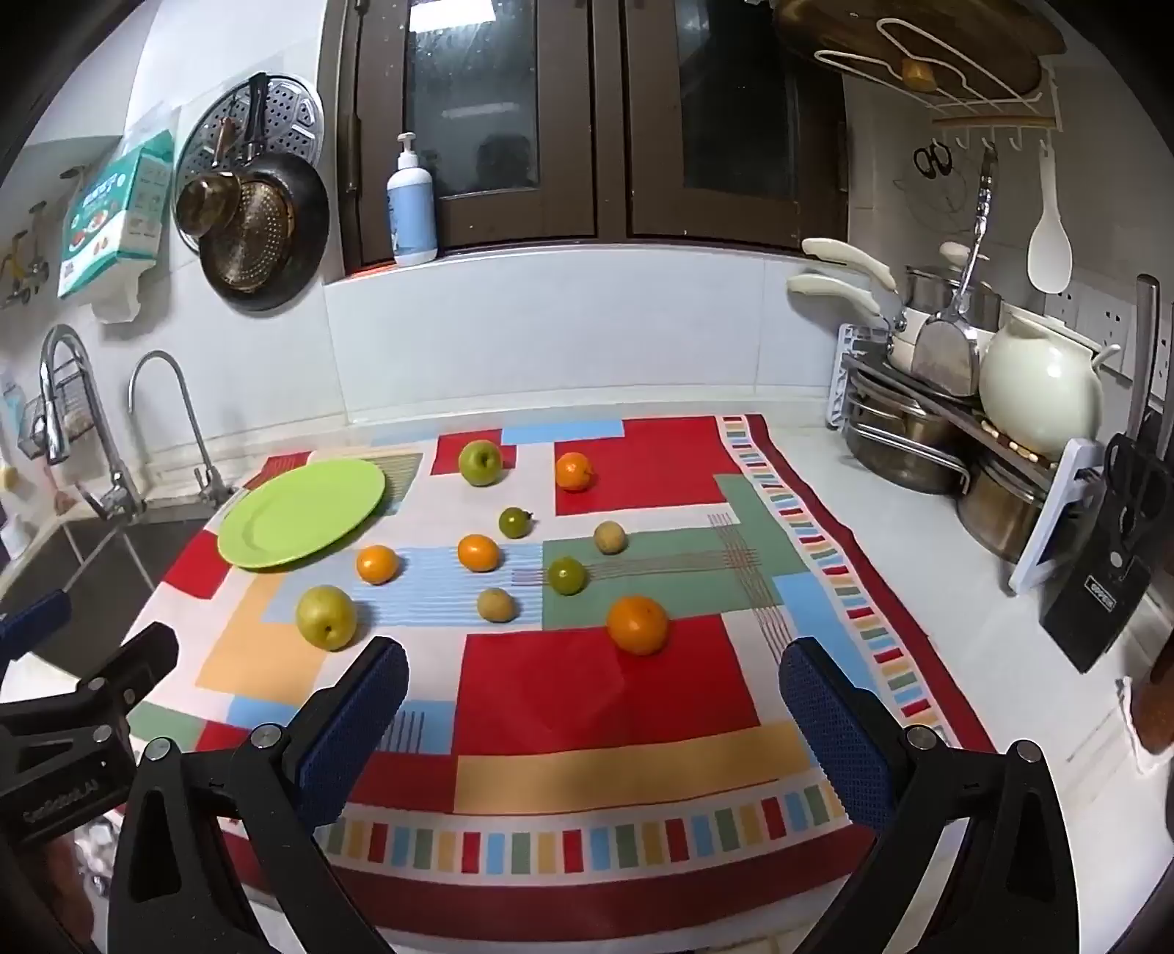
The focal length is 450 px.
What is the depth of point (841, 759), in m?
0.071
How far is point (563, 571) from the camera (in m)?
0.343
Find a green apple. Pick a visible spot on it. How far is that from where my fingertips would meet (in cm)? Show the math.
Where the fingertips would meet: at (597, 629), depth ≈ 12.9 cm
Green apple: at (478, 461), depth ≈ 47.6 cm
Ahead = object depth − fingertip depth = 47.6 − 12.9 = 34.7 cm
Right of the fingertips ≈ -12.5 cm
Down from the fingertips ≈ -8.2 cm
Distance = √(ahead² + right² + down²) = √(34.7² + (-12.5)² + (-8.2)²) = 37.8 cm
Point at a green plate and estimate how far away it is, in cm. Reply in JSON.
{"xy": [295, 514], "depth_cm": 44.7}
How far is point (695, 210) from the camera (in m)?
0.529
